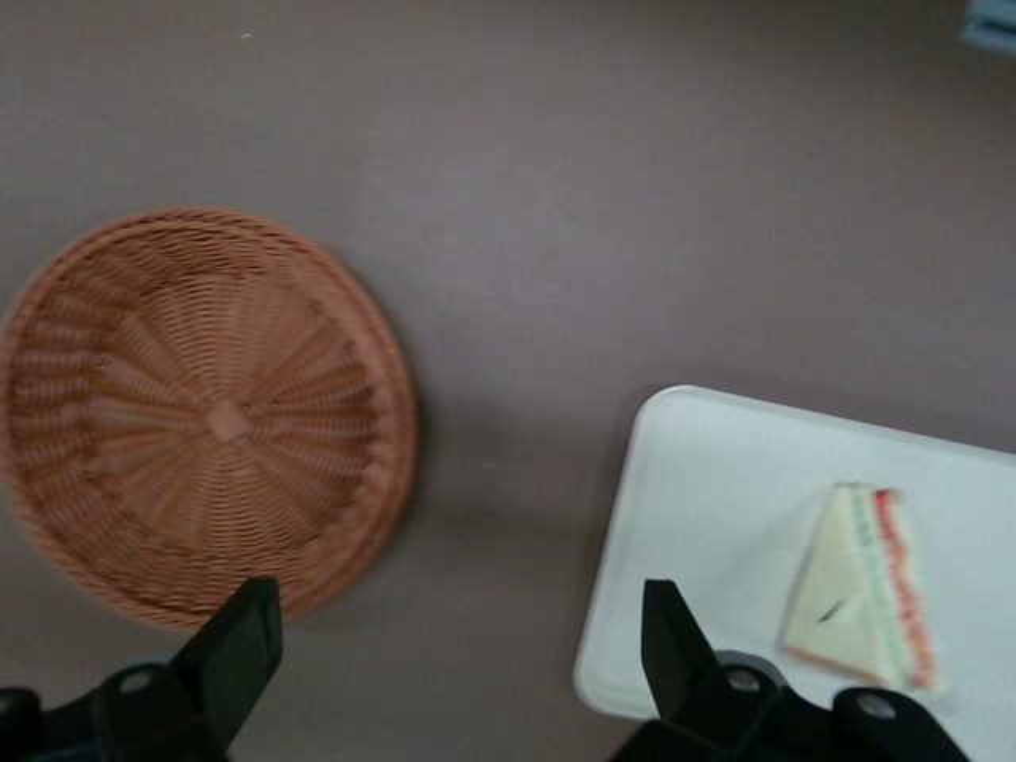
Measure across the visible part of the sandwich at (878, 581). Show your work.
Real span ~ 13.0 cm
Opposite edges: (854, 675), (898, 509)
Span in pixels = sqrt((898 - 854)**2 + (675 - 509)**2) = 172 px
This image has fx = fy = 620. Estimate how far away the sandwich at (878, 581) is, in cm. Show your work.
Distance = focal length * real span / span in pixels = 620 * 13.0 / 172 = 46.9 cm
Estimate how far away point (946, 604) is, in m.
0.472
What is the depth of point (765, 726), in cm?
9.4
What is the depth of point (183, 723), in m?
0.090
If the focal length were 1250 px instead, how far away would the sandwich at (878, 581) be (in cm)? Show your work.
Distance = focal length * real span / span in pixels = 1250 * 13.0 / 172 = 94.5 cm
